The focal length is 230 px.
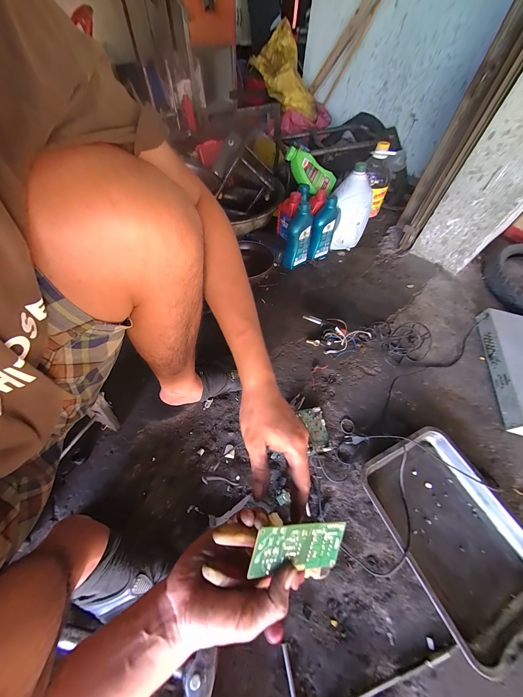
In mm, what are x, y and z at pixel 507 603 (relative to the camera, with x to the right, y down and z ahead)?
(480, 497, 449)

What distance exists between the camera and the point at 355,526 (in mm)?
517

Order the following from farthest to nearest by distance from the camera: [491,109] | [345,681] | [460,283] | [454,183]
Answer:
[460,283] → [454,183] → [491,109] → [345,681]

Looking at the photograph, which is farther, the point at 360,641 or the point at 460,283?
the point at 460,283

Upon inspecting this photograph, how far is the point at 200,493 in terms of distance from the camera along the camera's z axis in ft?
1.767

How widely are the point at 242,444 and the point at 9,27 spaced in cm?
64.4

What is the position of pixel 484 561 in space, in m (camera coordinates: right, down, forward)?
(0.469, 0.449, 0.484)

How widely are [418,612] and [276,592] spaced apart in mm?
444

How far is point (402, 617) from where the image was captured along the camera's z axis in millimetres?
439

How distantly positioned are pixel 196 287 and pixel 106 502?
536 millimetres

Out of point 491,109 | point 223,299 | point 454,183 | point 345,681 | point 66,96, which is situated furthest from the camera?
point 454,183

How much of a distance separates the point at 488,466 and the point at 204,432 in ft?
2.419

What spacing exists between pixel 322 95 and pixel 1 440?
2140mm

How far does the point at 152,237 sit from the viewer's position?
185 millimetres

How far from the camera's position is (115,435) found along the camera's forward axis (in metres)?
0.583

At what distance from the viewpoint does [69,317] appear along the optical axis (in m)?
0.221

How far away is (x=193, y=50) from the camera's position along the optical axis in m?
1.504

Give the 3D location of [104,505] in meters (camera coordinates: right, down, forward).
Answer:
(-0.340, 0.340, 0.499)

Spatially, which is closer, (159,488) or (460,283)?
(159,488)

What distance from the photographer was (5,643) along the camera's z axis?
0.131 meters

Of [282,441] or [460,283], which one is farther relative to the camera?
[460,283]

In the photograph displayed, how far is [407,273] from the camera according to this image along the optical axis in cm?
95.0

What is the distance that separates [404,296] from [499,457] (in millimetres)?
563
